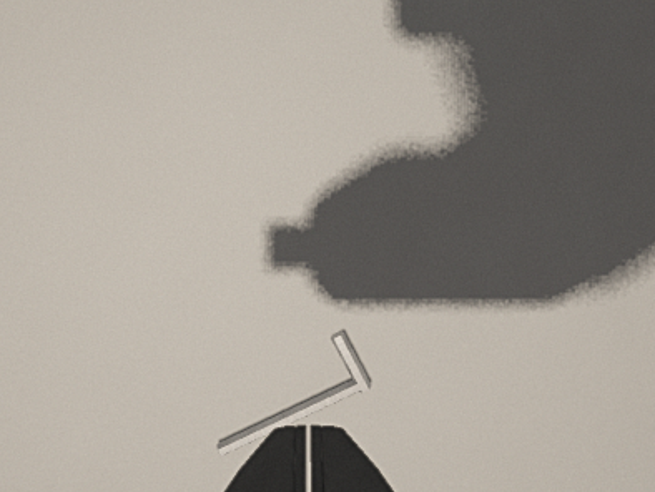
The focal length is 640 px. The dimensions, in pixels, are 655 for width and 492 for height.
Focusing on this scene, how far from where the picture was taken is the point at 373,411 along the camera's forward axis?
0.223 m

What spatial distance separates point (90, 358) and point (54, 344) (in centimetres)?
1.3

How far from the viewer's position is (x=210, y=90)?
0.647ft

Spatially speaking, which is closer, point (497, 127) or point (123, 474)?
point (497, 127)

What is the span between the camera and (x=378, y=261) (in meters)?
0.211

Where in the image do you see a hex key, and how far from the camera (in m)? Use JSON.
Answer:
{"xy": [308, 406], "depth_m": 0.217}

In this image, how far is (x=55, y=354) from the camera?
21.5 cm

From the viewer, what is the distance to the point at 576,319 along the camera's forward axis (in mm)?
217

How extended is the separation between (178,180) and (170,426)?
0.280ft

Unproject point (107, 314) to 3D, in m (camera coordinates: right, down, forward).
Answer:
(-0.073, 0.023, 0.212)

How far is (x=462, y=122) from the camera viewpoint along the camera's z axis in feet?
0.662

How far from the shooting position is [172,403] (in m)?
0.220

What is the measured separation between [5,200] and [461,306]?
15.1 centimetres

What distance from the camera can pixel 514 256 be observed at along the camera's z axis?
0.695ft

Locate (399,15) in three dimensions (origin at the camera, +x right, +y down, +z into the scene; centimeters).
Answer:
(2.2, -7.0, 19.4)
